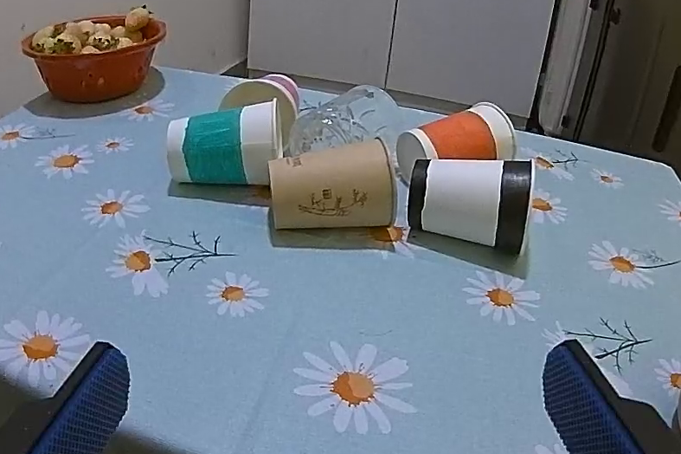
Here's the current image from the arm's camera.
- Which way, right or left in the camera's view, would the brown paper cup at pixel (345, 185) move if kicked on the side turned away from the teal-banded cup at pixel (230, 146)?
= left
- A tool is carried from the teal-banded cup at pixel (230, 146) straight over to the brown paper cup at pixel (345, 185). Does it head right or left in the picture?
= right
